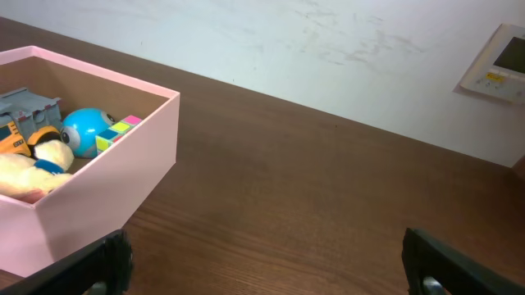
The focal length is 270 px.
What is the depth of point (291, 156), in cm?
43.7
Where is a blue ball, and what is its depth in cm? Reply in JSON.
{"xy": [88, 121], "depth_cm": 29.6}
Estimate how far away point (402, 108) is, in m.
0.59
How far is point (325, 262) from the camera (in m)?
0.29
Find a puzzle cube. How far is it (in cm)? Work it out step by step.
Pixel: (111, 134)
Endpoints: (97, 145), (135, 117)
Size in pixels = √((135 - 97)² + (145 - 117)²) = 47 px
Actual size ≈ 5.4 cm
Distance = focal length · actual size / size in pixels = 270 · 5.4 / 47 = 31.0 cm
